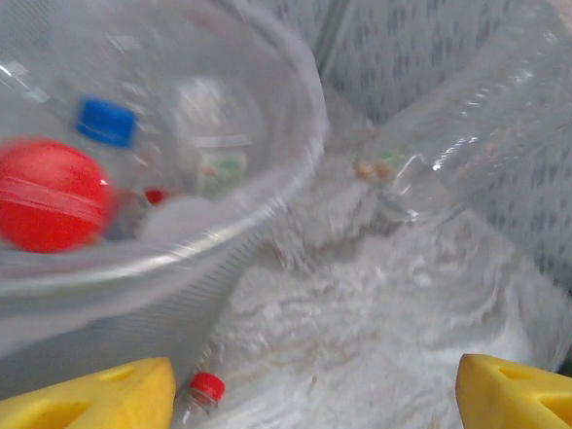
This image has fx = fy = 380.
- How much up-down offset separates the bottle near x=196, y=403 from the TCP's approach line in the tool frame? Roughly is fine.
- 9 inches down
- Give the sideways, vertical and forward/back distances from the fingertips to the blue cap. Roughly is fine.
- 5 inches to the left, 1 inch up and 6 inches forward
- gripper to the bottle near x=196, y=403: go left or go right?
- Left
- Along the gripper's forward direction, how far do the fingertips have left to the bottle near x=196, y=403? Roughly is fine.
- 7 inches
